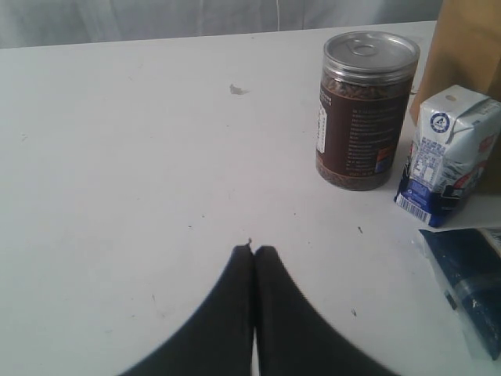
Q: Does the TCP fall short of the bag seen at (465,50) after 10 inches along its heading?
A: no
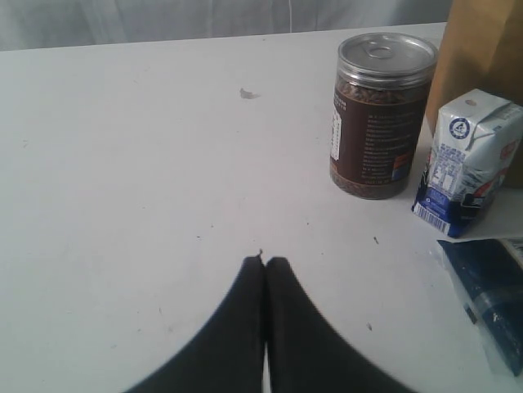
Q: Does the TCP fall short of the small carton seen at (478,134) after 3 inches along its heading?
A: yes
